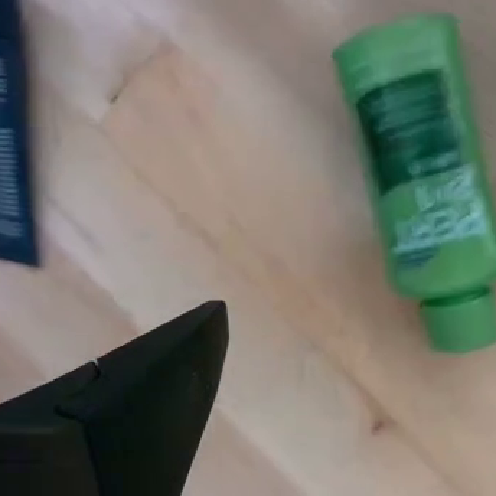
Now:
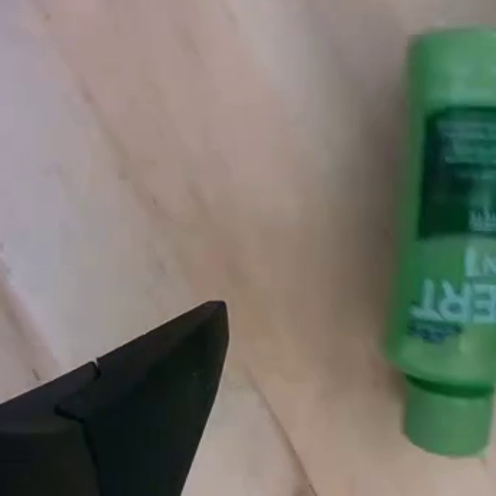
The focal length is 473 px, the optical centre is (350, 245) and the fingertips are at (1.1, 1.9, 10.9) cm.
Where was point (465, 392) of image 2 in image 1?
[466, 298]
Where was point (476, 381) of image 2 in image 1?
[471, 285]
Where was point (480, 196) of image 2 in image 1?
[411, 148]
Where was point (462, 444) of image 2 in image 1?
[480, 339]
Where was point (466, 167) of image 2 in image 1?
[395, 131]
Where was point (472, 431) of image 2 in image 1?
[484, 326]
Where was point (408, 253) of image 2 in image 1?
[379, 207]
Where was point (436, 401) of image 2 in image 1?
[445, 312]
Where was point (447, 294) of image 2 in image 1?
[414, 228]
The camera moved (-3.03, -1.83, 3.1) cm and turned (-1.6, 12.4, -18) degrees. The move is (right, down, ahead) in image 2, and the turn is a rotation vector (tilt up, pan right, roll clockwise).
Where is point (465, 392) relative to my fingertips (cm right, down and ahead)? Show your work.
Match in image 1: (466, 298)
Lens distortion: small
Corrected for the turn = (466, 298) rotated by (1.6, -12.4, 18) degrees = (344, 300)
Parallax in x = 344 − 465 = -121 px
Pixels from centre = 344 − 350 = -6 px
Depth = (focal length × move right − pixels from centre × move ahead) ÷ parallax = (473 × (-3.03) − (-6) × 3.1) ÷ (-121) = (-1433.19 − (-18.6)) ÷ (-121) = -1414.59 ÷ (-121) = 11.7 cm
Right of the camera = (x − centre x) × depth ÷ focal length = (465 − 350) × 11.7 ÷ 473 = 2.8 cm
Down from the camera = (y − centre y) × depth ÷ focal length = (392 − 245) × 11.7 ÷ 473 = 3.6 cm
Offset = (right, down, depth) − fingertips = (2.8, 3.6, 11.7) − (1.1, 1.9, 10.9) = (1.7, 1.7, 0.8) cm
Between the fingers? no
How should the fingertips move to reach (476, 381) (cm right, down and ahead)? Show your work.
Match in image 1: (471, 285)
Lens distortion: small
Corrected for the turn = (471, 285) rotated by (1.6, -12.4, 18) degrees = (352, 290)
Parallax in x = 352 − 476 = -124 px
Pixels from centre = 352 − 350 = 2 px
Depth = (focal length × move right − pixels from centre × move ahead) ÷ parallax = (473 × (-3.03) − 2 × 3.1) ÷ (-124) = (-1433.19 − 6.2) ÷ (-124) = -1439.39 ÷ (-124) = 11.6 cm
Right of the camera = (x − centre x) × depth ÷ focal length = (476 − 350) × 11.6 ÷ 473 = 3.1 cm
Down from the camera = (y − centre y) × depth ÷ focal length = (381 − 245) × 11.6 ÷ 473 = 3.3 cm
Offset = (right, down, depth) − fingertips = (3.1, 3.3, 11.6) − (1.1, 1.9, 10.9) = (2.0, 1.4, 0.7) cm
Between the fingers? maybe
